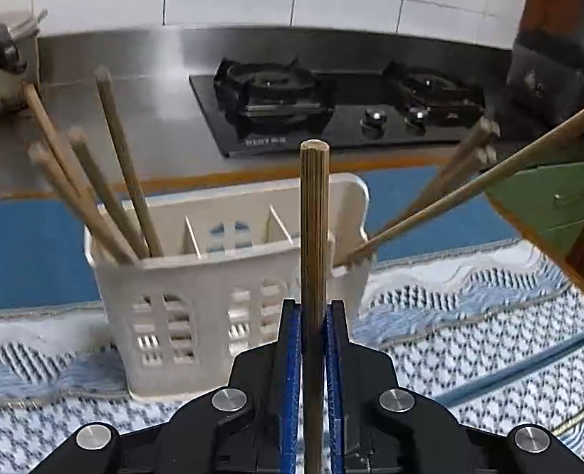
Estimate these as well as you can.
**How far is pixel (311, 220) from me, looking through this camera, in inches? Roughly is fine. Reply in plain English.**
Relative to the camera, pixel (311, 220) sits at a depth of 4 in.

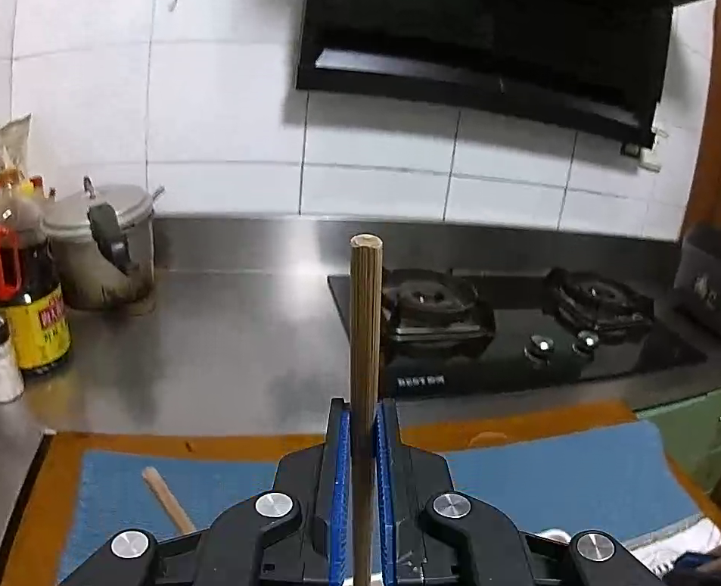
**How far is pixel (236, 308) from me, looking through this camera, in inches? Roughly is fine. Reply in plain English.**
Relative to the camera, pixel (236, 308) sits at a depth of 32 in.

